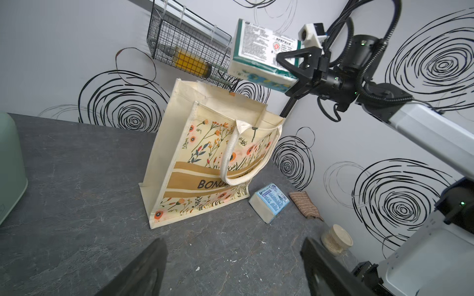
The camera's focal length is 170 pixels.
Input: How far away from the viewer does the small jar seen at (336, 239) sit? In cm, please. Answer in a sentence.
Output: Seen from the camera, the small jar seen at (336, 239) lies at a depth of 59.0 centimetres.
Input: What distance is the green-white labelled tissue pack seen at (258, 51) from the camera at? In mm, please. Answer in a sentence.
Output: The green-white labelled tissue pack seen at (258, 51) lies at roughly 322 millimetres from the camera.
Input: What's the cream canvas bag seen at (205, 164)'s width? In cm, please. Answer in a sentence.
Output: From the image, the width of the cream canvas bag seen at (205, 164) is estimated at 25.7 centimetres.
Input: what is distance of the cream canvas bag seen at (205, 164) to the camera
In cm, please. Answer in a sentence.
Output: The range from the camera to the cream canvas bag seen at (205, 164) is 36.0 centimetres.
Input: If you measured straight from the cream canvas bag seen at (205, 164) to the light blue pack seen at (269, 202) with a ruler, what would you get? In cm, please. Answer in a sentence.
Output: distance from the cream canvas bag seen at (205, 164) to the light blue pack seen at (269, 202) is roughly 31.7 centimetres
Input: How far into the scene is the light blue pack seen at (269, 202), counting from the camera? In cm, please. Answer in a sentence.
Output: The distance from the camera to the light blue pack seen at (269, 202) is 57.6 centimetres.
